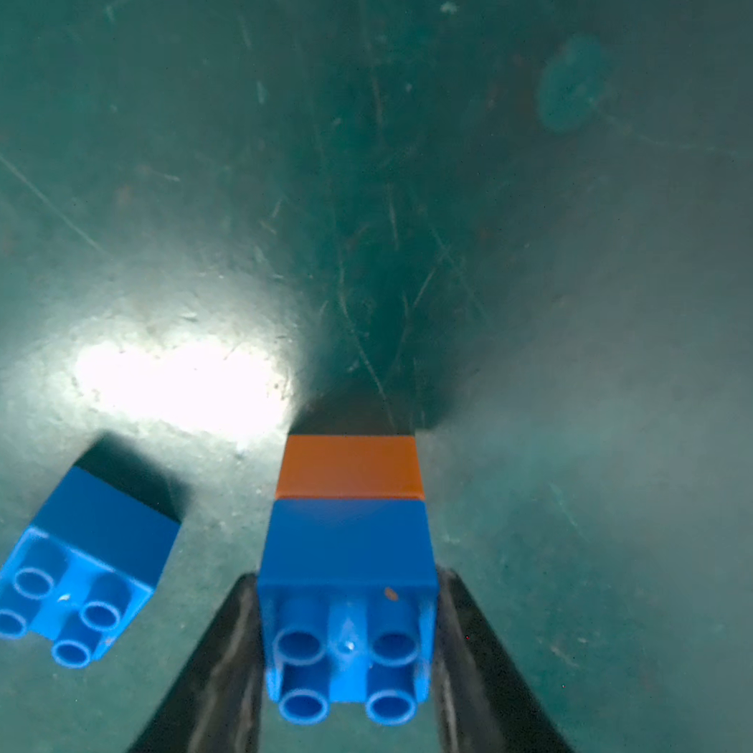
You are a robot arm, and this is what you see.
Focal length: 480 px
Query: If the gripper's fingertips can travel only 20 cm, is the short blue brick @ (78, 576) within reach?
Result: yes
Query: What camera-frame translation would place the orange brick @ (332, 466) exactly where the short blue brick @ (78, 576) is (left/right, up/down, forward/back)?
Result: left by 6.1 cm / down by 2.5 cm / forward by 0.3 cm
